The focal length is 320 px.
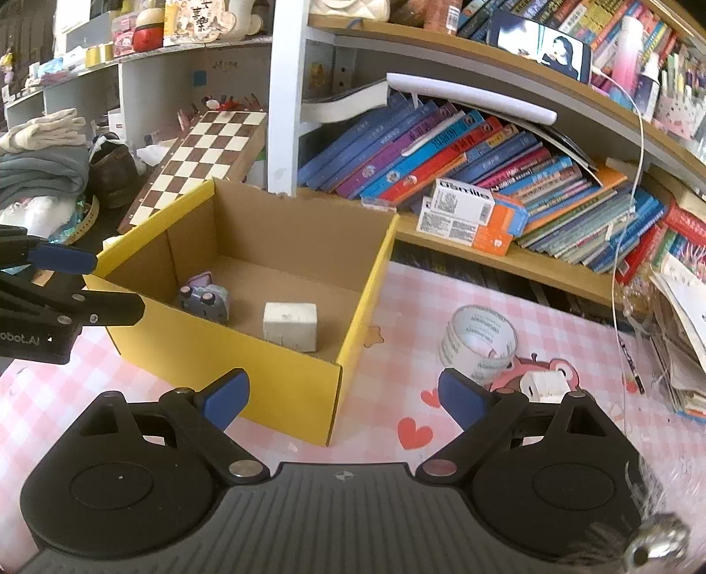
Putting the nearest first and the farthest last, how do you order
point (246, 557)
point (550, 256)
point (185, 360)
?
1. point (246, 557)
2. point (185, 360)
3. point (550, 256)

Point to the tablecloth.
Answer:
(573,336)

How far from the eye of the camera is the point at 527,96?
1.516 feet

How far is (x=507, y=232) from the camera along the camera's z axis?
1.427 feet

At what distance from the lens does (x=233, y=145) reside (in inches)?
17.63

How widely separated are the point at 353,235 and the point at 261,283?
134mm

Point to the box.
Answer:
[353, 309]

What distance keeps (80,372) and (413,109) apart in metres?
0.554

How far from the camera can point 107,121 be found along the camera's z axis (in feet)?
1.993

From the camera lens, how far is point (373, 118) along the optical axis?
45.1cm

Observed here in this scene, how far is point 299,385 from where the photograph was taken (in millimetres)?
207

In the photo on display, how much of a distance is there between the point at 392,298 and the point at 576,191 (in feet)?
1.165

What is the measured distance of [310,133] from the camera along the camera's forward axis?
0.497 metres

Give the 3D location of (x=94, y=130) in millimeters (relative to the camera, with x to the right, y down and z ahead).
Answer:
(-725, -476, 665)

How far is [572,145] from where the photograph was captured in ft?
1.259

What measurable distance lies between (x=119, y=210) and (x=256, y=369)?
412 mm

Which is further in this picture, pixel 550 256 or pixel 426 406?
pixel 550 256

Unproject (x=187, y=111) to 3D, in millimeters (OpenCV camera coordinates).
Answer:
(-357, -417, 611)

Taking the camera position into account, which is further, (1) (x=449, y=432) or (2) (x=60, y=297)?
(1) (x=449, y=432)
